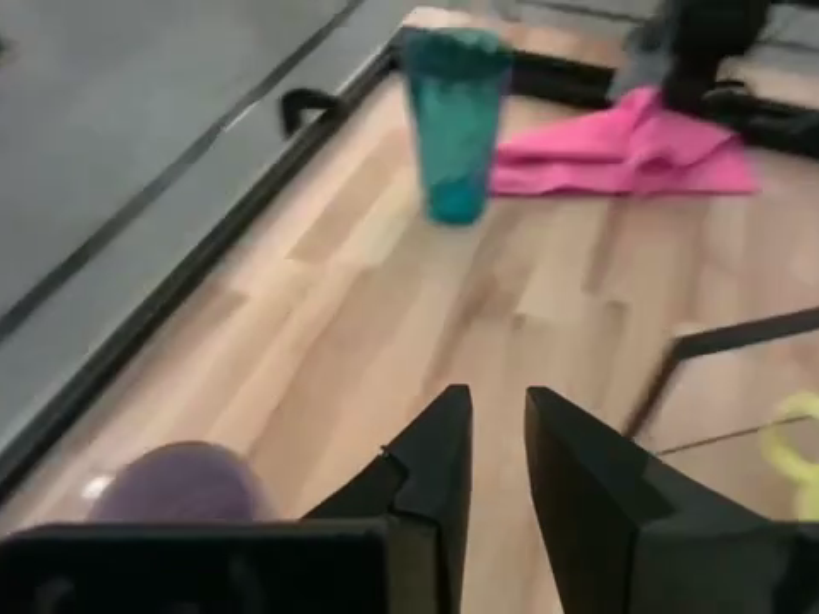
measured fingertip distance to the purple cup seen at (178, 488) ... 254mm
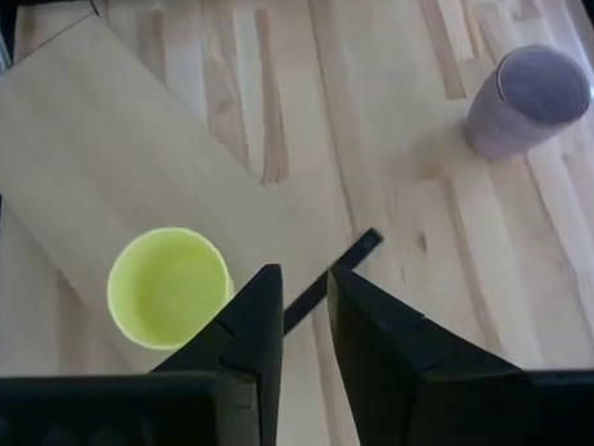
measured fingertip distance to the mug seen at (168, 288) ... 289mm
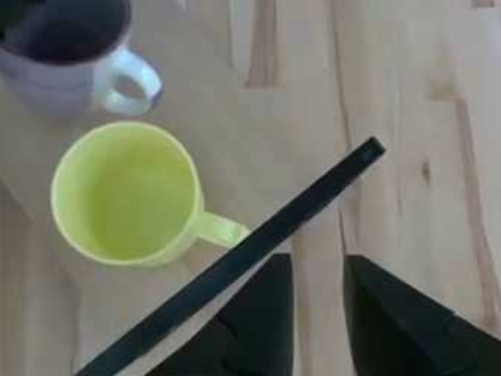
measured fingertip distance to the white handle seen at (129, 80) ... 262mm
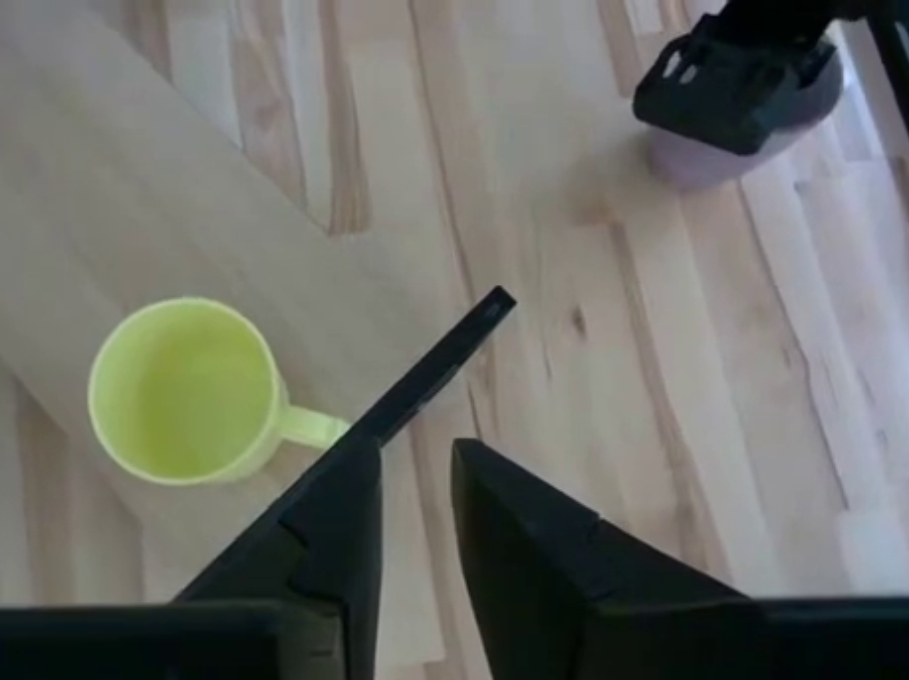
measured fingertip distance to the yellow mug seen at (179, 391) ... 286mm
